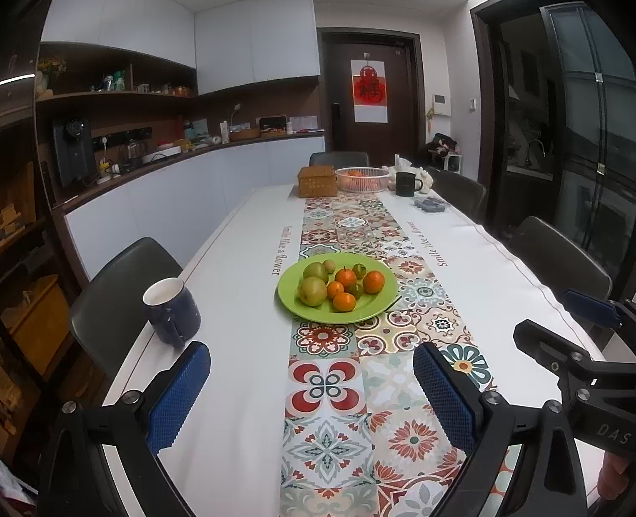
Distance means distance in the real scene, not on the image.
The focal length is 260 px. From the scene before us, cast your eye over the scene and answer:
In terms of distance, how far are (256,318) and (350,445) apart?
0.27 metres

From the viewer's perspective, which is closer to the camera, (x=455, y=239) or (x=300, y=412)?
(x=300, y=412)

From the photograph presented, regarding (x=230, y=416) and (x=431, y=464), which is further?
(x=230, y=416)

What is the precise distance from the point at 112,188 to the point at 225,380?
99.5 cm

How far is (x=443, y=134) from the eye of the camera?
202.0 centimetres

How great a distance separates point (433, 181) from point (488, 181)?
41.41 inches

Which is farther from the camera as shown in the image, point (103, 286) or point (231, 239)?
point (231, 239)

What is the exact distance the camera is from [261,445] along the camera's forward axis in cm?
22.9

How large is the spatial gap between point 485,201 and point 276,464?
7.449ft

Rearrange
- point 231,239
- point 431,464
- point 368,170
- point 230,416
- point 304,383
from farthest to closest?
point 368,170
point 231,239
point 304,383
point 230,416
point 431,464

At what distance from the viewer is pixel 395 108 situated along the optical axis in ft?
7.09

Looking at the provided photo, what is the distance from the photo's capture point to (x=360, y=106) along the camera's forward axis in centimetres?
216.7

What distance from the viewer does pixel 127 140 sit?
1.22m

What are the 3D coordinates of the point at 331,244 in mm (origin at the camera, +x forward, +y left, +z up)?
(655, -35, 36)

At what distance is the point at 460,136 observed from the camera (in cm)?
188.7

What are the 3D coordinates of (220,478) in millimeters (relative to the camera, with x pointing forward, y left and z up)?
(186, 106, -238)

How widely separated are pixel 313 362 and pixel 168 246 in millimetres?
1240

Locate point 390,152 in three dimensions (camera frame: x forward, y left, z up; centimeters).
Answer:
(238.6, -73.5, 108.3)

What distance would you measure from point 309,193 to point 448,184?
61.6cm

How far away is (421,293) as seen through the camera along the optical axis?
1.499 feet

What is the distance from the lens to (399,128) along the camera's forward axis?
2.26m

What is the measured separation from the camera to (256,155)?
1964 millimetres

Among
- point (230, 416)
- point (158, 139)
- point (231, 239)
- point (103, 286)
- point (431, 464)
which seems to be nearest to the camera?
point (431, 464)
